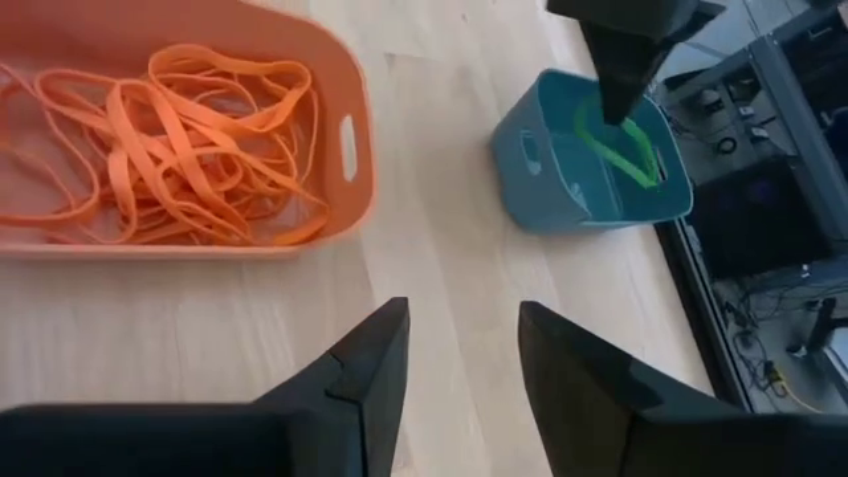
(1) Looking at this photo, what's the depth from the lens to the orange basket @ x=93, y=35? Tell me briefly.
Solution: The orange basket @ x=93, y=35 sits about 16.9cm away.
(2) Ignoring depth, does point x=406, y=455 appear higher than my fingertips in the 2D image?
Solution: No.
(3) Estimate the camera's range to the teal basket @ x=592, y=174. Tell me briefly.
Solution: Close to 36.9cm.
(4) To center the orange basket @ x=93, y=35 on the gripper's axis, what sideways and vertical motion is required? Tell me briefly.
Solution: The offset is 14.3cm to the left and 7.3cm up.
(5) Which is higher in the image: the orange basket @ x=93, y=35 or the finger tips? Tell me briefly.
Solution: In the image, the orange basket @ x=93, y=35 appears higher than the finger tips.
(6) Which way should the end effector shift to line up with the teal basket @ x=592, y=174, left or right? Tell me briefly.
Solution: Pretty sure it's right.
